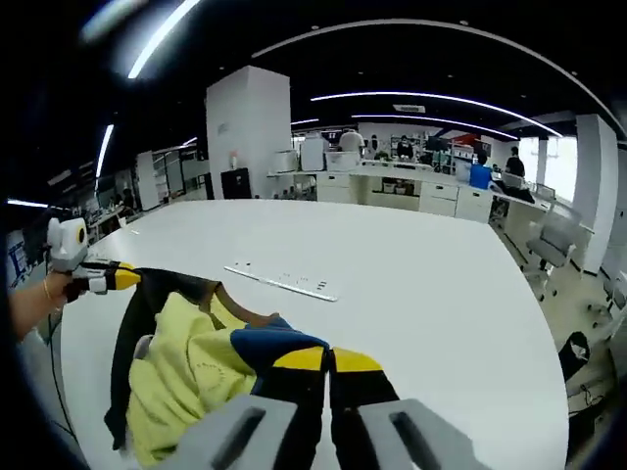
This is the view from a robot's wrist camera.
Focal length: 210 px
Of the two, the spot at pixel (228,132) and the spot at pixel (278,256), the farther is the spot at pixel (228,132).
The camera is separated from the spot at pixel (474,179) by 1.7 metres.
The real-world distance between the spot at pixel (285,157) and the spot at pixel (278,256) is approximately 2.1 metres.
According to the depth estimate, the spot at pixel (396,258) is 0.5 metres from the camera.
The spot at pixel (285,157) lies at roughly 2.3 metres from the camera.
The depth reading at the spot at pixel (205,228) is 0.8 metres.
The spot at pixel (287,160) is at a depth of 2.3 metres.
